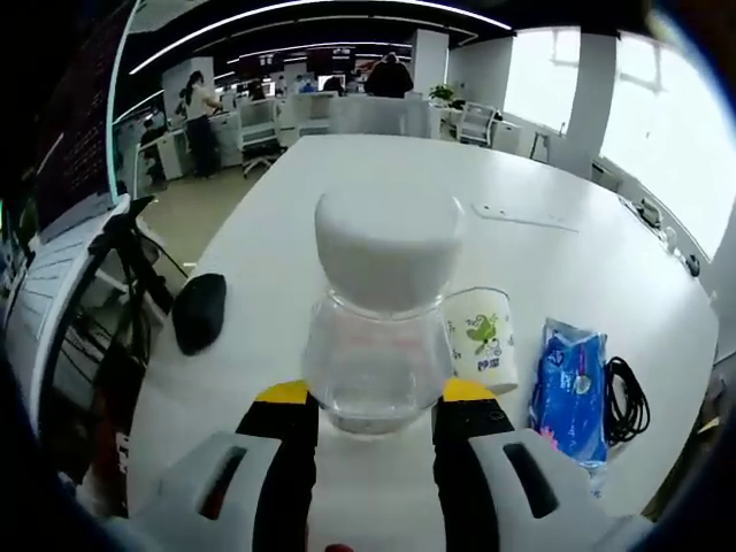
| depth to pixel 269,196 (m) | 0.417 |
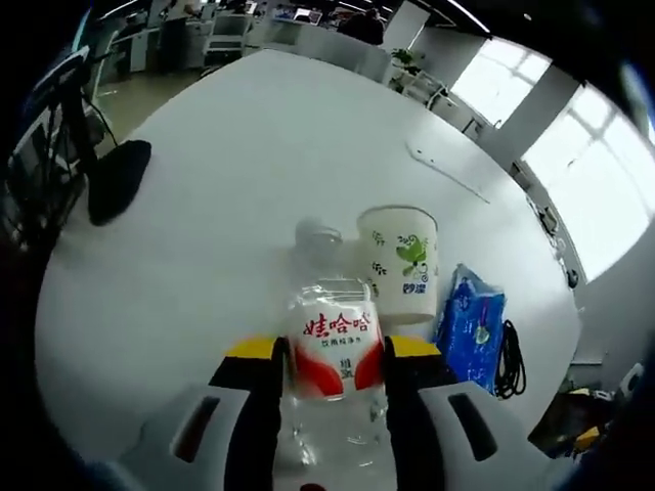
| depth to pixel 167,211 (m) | 0.141 |
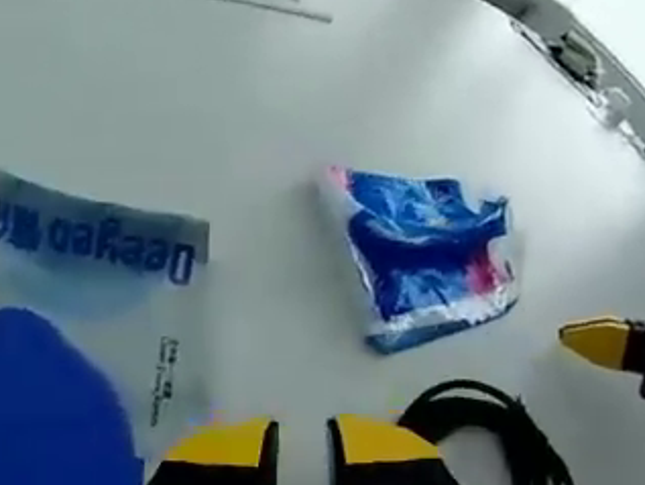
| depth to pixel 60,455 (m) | 0.105 |
